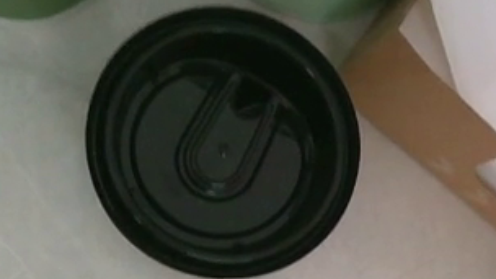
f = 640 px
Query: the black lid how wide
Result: about 0.089 m
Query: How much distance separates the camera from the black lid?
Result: about 0.227 m
